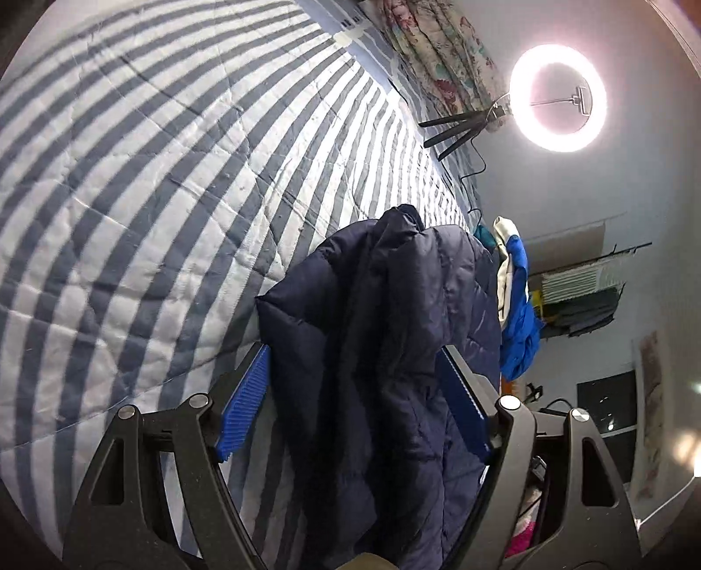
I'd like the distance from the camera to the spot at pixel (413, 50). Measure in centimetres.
67.7
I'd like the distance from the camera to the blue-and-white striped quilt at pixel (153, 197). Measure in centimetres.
9.4
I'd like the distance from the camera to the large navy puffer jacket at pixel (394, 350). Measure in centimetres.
13.0
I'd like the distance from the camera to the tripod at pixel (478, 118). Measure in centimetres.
46.7
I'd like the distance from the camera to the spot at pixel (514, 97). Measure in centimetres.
38.6
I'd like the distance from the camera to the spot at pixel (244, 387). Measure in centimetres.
8.3
